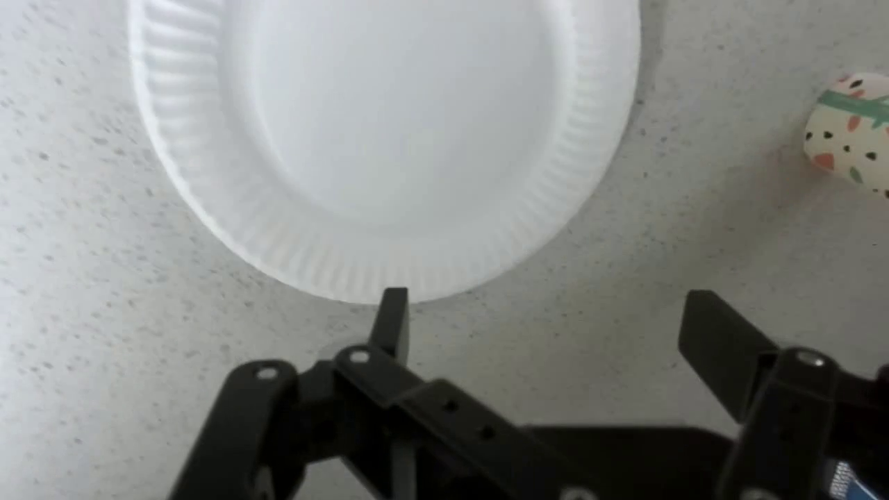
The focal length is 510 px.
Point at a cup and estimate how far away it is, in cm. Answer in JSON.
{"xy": [851, 135], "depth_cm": 29.3}
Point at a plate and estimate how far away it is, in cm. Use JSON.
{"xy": [389, 138], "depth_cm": 25.1}
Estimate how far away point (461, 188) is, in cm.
27.7
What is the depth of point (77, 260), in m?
0.240
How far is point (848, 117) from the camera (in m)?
0.296
